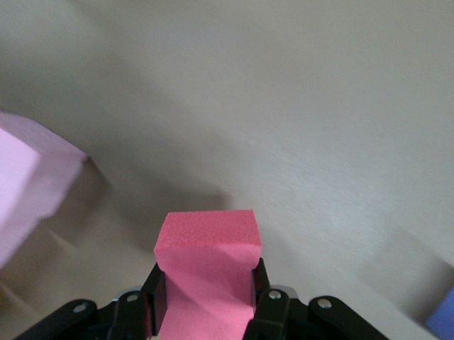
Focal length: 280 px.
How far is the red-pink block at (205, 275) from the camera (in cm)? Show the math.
Physical size ≈ 4.3 cm
Edge pixels: (165, 275), (251, 275)
Apparent size = 251 − 165 = 86 px
Distance = focal length × physical size / apparent size = 280 × 4.3 / 86 = 14.0 cm
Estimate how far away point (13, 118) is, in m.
0.210
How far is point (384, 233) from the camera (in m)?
0.244
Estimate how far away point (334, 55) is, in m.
0.237
